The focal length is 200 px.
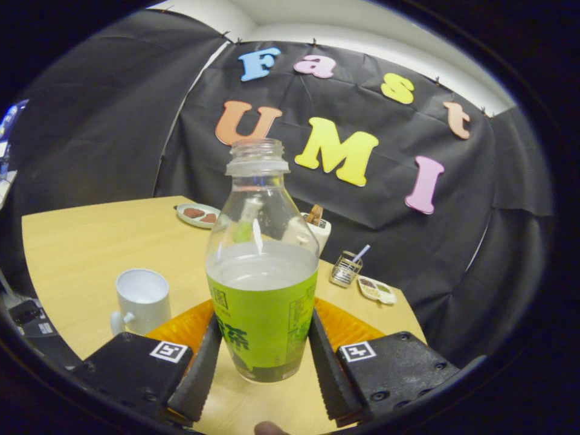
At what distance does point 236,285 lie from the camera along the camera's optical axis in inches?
3.49

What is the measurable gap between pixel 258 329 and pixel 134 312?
0.20m

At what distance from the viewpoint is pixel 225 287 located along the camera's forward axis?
90 millimetres

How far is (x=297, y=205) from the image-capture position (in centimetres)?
83.1

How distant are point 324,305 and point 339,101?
0.96 m

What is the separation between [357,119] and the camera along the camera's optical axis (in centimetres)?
74.6

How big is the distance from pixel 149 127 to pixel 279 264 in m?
1.10

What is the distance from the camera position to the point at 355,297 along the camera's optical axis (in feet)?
1.67

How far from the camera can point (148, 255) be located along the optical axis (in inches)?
14.50

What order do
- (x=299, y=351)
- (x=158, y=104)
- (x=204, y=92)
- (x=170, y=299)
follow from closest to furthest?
(x=299, y=351)
(x=170, y=299)
(x=158, y=104)
(x=204, y=92)

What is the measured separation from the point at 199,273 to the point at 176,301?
116mm

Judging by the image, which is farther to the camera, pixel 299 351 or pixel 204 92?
pixel 204 92

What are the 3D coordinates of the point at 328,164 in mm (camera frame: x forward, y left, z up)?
(800, -169, 262)

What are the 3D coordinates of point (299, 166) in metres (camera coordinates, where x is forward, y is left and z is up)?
(0.818, -0.047, 0.253)

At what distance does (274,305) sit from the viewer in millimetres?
90

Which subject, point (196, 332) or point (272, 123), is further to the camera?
point (272, 123)

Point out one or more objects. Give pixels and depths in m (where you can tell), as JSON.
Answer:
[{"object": "wooden table", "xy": [86, 254]}, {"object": "little dish", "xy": [377, 290], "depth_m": 0.569}, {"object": "small plate", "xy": [198, 214], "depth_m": 0.693}, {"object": "white cup", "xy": [142, 299]}, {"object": "uncapped clear bottle", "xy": [261, 314]}, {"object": "white holder", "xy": [319, 232], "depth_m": 0.539}]

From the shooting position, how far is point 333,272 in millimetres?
577
